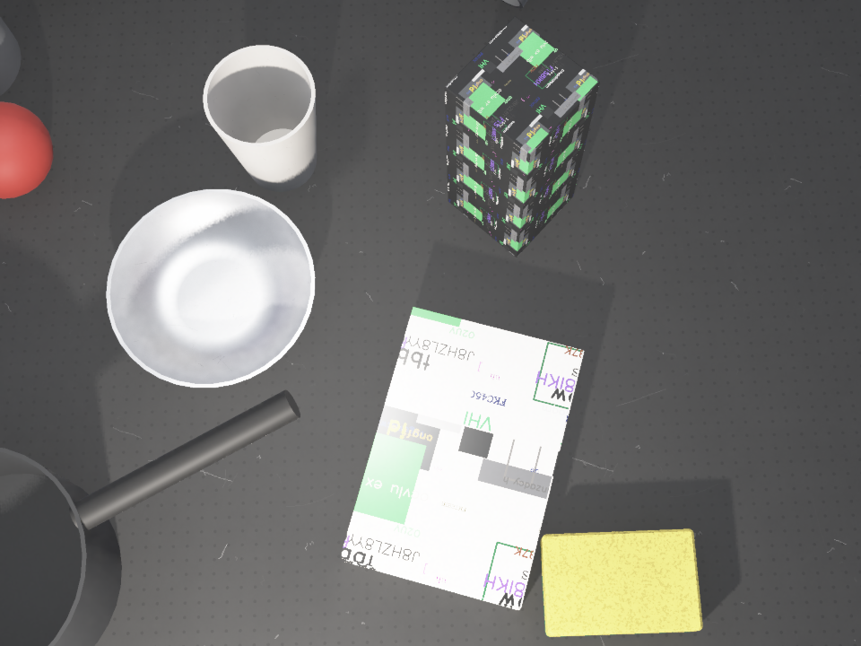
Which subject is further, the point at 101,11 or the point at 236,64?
the point at 101,11

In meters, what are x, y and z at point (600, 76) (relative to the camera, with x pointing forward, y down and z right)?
(0.992, -0.210, 0.145)

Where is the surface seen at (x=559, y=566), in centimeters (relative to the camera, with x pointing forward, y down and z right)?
(84.6, 17.7, 9.4)

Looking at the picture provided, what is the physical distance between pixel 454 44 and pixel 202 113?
224 mm

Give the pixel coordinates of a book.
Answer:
(464, 458)

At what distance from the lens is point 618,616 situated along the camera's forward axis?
2.738 feet

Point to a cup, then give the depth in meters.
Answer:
(264, 112), 0.955 meters

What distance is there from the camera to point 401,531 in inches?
33.63

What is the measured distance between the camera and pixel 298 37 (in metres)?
1.010

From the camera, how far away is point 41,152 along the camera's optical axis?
3.063ft

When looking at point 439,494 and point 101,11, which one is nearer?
point 439,494

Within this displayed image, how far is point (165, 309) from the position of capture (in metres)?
0.938

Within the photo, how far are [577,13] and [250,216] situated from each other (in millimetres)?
336

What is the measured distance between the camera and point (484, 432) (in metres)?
0.874

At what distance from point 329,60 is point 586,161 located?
0.779 ft

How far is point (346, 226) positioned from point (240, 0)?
0.770 feet

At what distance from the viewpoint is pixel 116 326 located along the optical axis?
90.1cm

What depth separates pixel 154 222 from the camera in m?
0.933

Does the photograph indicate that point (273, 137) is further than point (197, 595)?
Yes
